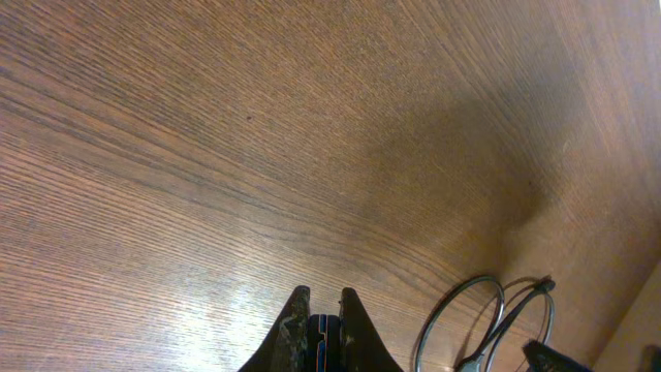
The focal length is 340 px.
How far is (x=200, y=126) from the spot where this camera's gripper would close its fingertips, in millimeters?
122

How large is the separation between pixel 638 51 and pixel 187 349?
561mm

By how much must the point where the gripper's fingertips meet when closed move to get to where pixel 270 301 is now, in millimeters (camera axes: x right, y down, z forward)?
(-42, 46, 139)

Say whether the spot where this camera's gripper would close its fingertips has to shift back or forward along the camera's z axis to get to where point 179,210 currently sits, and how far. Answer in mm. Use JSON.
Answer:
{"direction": "forward", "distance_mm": 87}

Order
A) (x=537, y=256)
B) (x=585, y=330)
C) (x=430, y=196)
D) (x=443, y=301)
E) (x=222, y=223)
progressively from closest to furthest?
1. (x=222, y=223)
2. (x=430, y=196)
3. (x=443, y=301)
4. (x=537, y=256)
5. (x=585, y=330)

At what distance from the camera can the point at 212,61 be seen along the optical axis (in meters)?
0.167

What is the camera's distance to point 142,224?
0.573 ft

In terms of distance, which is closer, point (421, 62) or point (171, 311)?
point (171, 311)

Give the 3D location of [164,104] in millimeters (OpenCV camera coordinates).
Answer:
(-81, -40, 163)

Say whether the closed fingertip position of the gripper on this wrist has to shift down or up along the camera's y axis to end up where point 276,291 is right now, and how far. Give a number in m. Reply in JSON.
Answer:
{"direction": "down", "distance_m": 0.040}

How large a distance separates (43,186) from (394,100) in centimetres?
20.1

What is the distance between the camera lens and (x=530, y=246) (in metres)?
0.414

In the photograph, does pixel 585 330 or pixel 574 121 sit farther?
pixel 585 330

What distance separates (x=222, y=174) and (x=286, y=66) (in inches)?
2.76

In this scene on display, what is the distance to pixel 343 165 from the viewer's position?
22.9 cm

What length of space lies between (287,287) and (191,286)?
66mm

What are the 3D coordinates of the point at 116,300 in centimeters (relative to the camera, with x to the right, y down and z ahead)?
(-11.7, 6.2, 18.0)

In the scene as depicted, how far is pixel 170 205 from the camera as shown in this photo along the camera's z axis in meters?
0.179

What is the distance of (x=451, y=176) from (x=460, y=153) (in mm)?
21

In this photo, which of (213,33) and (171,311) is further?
(171,311)

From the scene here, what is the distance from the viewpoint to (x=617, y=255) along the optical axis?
610mm

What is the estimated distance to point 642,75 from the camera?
423 mm

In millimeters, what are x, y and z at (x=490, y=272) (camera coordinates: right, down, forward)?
(182, 98, 382)

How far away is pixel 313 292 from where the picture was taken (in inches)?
9.92

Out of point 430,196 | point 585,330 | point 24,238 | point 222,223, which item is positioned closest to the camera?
point 24,238

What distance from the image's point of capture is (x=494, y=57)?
27.3 centimetres

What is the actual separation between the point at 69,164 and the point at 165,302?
3.62 inches
